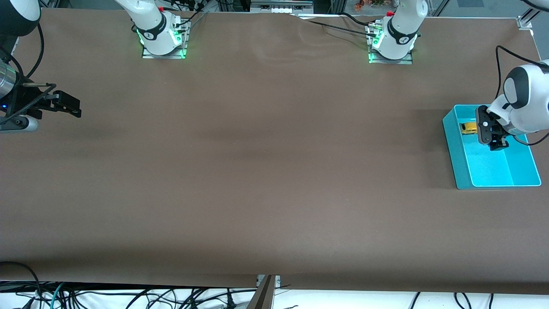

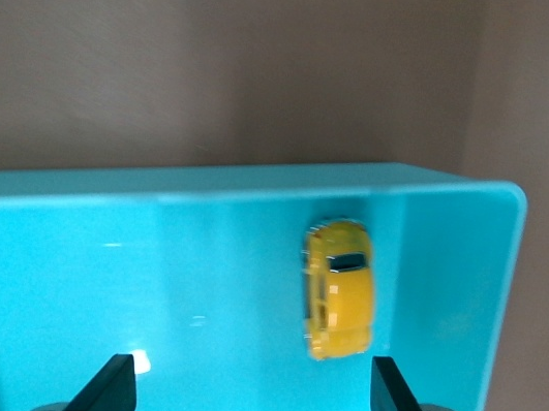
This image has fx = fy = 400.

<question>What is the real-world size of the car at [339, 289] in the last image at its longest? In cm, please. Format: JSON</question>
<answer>{"estimate_cm": 9.7}</answer>
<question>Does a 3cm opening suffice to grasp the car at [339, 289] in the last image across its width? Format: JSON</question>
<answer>{"estimate": false}</answer>
